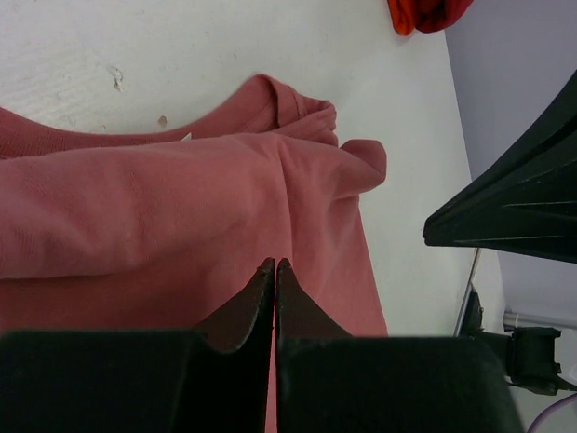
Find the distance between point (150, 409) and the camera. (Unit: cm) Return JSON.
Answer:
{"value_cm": 2.9}
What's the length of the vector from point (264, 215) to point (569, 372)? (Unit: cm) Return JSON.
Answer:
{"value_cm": 53.1}
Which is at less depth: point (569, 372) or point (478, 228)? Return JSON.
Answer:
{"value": "point (478, 228)"}
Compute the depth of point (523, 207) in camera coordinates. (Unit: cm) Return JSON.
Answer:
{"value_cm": 16.0}
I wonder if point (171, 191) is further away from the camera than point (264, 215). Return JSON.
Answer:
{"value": false}
